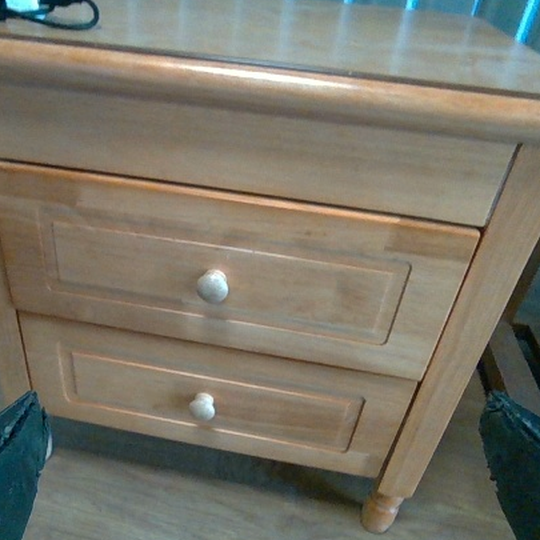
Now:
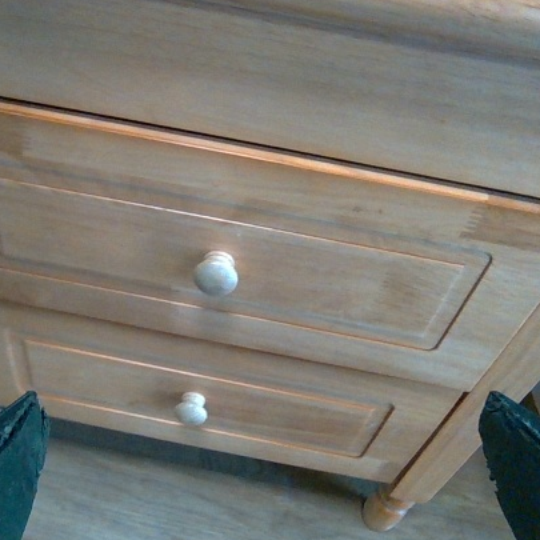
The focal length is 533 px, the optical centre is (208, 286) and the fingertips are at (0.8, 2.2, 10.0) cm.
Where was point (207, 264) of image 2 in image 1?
[205, 278]
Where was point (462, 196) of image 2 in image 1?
[380, 220]
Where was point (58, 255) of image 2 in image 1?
[99, 278]
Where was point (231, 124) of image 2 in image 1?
[216, 178]
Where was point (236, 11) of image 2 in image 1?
[214, 106]
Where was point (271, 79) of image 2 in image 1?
[239, 147]
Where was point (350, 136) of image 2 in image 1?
[296, 182]
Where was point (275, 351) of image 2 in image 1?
[263, 351]
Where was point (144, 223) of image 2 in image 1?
[160, 251]
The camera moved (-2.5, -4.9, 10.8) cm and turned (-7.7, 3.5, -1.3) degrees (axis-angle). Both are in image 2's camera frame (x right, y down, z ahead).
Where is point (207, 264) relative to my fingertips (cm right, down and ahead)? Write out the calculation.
In image 1: (205, 278)
Lens distortion: small
With the camera's turn undone = (205, 278) rotated by (7.7, -3.5, 1.3) degrees = (173, 205)
Parallax in y = 205 - 264 = -59 px
Pixels from centre = 205 - 286 = -81 px
Depth = (focal length * move down - pixels from centre * move ahead) / parallax = (533 * (-4.9) - (-81) * 10.8) / (-59) = (-2611.7 - (-874.8)) / (-59) = -1736.9 / (-59) = 29.4 cm
Right of the camera = (x - centre x) * depth / focal length = (207 - 208) * 29.4 / 533 = -0.1 cm
Down from the camera = (y - centre y) * depth / focal length = (264 - 286) * 29.4 / 533 = -1.2 cm
Offset = (right, down, depth) - fingertips = (-0.1, -1.2, 29.4) - (0.8, 2.2, 10.0) = (-0.9, -3.4, 19.4) cm
Is that point where the fingertips would close? no
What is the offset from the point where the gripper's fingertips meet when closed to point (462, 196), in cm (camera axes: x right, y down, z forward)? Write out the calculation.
In image 1: (380, 220)
Lens distortion: small
With the camera's turn undone = (380, 220) rotated by (7.7, -3.5, 1.3) degrees = (351, 151)
Parallax in x = 351 - 462 = -111 px
Pixels from centre = 351 - 208 = 143 px
Depth = (focal length * move right - pixels from centre * move ahead) / parallax = (533 * (-2.5) - 143 * 10.8) / (-111) = (-1332.5 - 1544.4) / (-111) = -2876.9 / (-111) = 25.9 cm
Right of the camera = (x - centre x) * depth / focal length = (462 - 208) * 25.9 / 533 = 12.3 cm
Down from the camera = (y - centre y) * depth / focal length = (196 - 286) * 25.9 / 533 = -4.4 cm
Offset = (right, down, depth) - fingertips = (12.3, -4.4, 25.9) - (0.8, 2.2, 10.0) = (11.5, -6.6, 15.9) cm
Is that point where the fingertips would close? no
